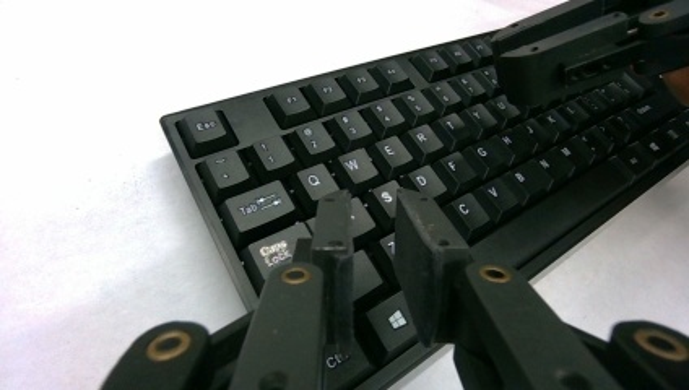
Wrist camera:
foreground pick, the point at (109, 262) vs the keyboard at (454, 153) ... point at (109, 262)
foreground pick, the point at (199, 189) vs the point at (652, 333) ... point at (652, 333)
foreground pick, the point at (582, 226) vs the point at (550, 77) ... point at (550, 77)
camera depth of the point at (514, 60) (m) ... 0.132
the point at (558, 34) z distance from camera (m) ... 0.131
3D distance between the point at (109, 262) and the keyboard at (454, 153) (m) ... 0.145
